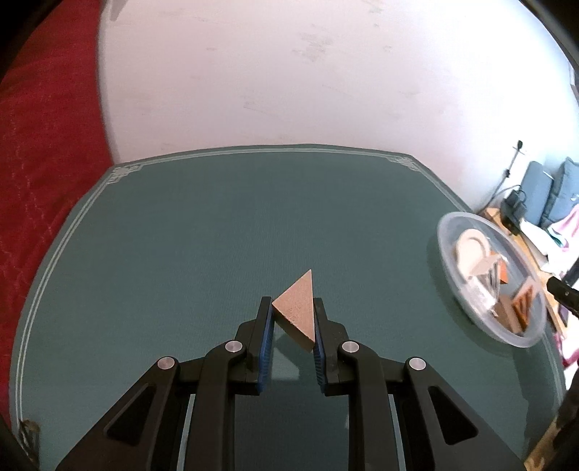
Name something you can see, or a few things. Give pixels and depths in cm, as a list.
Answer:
- green tabletop (181,254): 22.3 cm
- brown triangular block (297,312): 10.1 cm

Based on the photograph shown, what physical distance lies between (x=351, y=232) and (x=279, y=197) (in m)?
0.111

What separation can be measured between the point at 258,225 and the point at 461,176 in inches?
28.52

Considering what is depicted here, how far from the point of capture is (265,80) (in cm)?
37.6

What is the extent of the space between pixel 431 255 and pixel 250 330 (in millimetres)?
251

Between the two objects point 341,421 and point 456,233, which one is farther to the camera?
point 456,233

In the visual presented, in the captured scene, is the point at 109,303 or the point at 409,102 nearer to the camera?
the point at 109,303

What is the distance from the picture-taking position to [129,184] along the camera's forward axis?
1.070 feet

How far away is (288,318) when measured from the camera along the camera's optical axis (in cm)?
9.9

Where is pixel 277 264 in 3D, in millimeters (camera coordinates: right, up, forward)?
(-12, -19, 221)

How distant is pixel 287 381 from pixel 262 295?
80mm

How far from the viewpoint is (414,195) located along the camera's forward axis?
1.142 ft

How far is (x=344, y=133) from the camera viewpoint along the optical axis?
1.557 ft

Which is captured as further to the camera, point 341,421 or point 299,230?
point 299,230

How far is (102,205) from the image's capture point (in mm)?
280

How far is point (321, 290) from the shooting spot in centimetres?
20.2

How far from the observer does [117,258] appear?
0.681 ft

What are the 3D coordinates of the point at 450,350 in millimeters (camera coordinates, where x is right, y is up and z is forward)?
(154, -100, 154)
